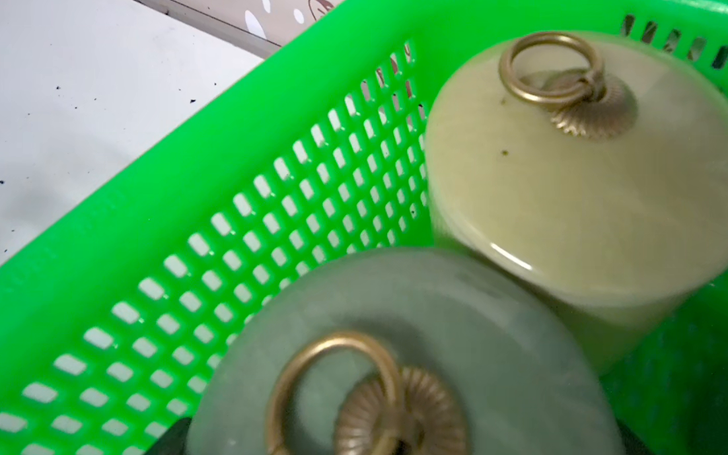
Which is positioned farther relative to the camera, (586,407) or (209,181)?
(209,181)

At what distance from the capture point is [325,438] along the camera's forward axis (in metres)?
0.070

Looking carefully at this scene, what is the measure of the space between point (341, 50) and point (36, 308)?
0.312ft

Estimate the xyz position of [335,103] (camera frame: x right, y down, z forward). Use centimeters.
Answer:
(-0.8, -3.5, 13.2)

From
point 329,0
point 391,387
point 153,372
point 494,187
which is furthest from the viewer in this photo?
point 329,0

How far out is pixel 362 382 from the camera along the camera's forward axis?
7.1cm

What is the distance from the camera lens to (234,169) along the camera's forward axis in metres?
0.118

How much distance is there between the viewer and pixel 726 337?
6.19 inches

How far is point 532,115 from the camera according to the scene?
0.333 feet

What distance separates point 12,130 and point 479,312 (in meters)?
0.328

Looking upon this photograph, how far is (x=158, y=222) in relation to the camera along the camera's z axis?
110mm

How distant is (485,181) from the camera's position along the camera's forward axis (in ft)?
0.330

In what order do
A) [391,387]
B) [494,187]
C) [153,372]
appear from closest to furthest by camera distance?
[391,387], [494,187], [153,372]

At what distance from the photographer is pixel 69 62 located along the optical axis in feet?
1.047

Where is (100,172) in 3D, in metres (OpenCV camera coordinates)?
(-0.148, -0.030, 0.259)

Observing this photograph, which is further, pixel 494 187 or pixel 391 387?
pixel 494 187

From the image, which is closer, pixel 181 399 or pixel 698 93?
pixel 698 93

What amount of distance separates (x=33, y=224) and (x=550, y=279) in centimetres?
26.4

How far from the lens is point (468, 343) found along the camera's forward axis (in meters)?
0.075

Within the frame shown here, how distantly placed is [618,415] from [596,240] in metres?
0.094

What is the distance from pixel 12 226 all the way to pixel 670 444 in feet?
1.026

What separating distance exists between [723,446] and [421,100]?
0.443 feet

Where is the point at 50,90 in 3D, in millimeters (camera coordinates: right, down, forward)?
(-209, -86, 306)
